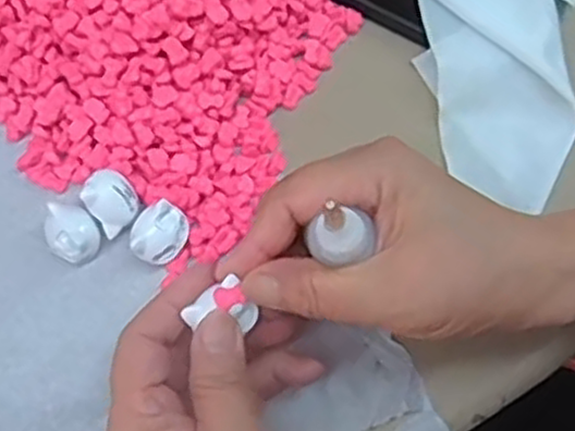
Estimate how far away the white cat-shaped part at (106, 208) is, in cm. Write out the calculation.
Endpoints: (91, 174), (128, 227)
True size ≈ 2.7 cm
Size in the image = √((128 − 91)² + (227 − 174)²) = 65 px
Focal length ≈ 780 px
Distance from the camera = focal length × true size / size in the image = 780 × 2.7 / 65 = 32.4 cm
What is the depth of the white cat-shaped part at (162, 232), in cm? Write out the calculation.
Endpoints: (176, 207), (141, 260)
True size ≈ 2.7 cm
Size in the image = √((176 − 141)² + (260 − 207)²) = 64 px
Distance from the camera = focal length × true size / size in the image = 780 × 2.7 / 64 = 32.9 cm
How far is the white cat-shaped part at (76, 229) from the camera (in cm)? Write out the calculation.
Endpoints: (73, 203), (73, 265)
True size ≈ 2.6 cm
Size in the image = 265 − 203 = 62 px
Distance from the camera = focal length × true size / size in the image = 780 × 2.6 / 62 = 32.7 cm
